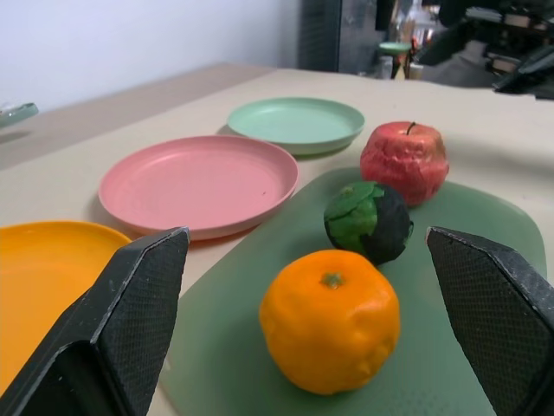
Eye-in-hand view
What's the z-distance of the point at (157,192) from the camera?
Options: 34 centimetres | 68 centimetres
34 centimetres
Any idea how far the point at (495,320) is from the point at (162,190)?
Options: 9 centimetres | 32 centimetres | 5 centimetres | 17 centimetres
32 centimetres
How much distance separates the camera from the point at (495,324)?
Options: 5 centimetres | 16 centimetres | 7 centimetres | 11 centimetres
7 centimetres
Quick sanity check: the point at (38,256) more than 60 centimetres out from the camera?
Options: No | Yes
No
